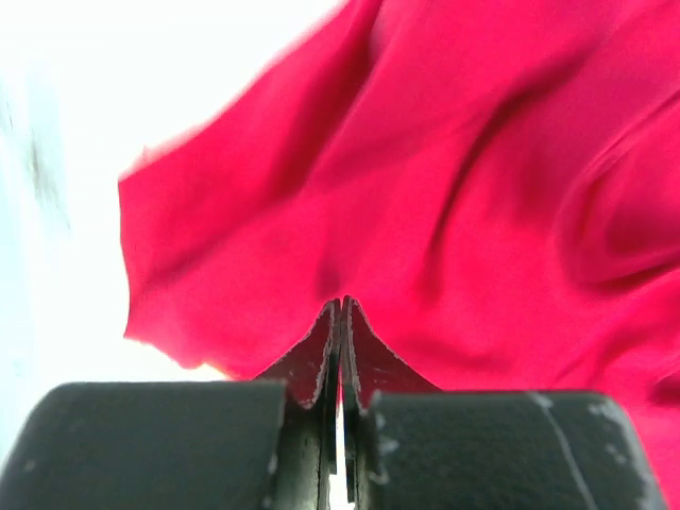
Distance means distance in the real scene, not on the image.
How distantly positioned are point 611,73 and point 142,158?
0.173 metres

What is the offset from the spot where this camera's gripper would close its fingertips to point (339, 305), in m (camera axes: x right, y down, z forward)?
(0.000, -0.003, -0.013)

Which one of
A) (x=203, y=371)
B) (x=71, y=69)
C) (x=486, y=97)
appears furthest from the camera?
(x=203, y=371)

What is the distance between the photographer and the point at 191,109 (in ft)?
0.529

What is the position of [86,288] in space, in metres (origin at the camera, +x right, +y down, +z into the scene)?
(-0.122, 0.015, 0.194)

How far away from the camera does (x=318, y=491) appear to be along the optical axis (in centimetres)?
6.5

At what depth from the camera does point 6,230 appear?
0.185 meters

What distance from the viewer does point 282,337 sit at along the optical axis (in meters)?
0.177

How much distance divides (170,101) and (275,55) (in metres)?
0.045

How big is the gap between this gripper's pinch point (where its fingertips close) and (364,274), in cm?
2.2

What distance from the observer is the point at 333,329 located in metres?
0.110

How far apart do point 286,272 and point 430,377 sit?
0.266 ft

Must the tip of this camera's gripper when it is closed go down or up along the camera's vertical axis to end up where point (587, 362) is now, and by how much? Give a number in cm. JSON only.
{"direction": "down", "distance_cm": 2.7}

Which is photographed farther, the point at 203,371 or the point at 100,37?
the point at 203,371

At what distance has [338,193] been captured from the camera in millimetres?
156

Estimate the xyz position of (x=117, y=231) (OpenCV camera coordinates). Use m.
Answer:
(-0.101, -0.011, 0.182)

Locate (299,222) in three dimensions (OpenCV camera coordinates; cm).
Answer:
(-1.8, -1.3, 16.0)

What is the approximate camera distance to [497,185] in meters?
0.151

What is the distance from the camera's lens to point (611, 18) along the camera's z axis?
125mm

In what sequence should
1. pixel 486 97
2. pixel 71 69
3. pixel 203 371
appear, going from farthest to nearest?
1. pixel 203 371
2. pixel 71 69
3. pixel 486 97

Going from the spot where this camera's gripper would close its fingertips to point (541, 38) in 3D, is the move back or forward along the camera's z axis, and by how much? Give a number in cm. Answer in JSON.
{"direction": "back", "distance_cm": 2.3}

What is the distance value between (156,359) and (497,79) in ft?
0.636

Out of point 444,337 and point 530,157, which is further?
point 444,337

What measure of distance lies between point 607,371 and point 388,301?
0.100m

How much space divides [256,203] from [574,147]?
0.116 metres

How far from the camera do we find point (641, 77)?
0.130m

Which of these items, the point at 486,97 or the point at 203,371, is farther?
the point at 203,371
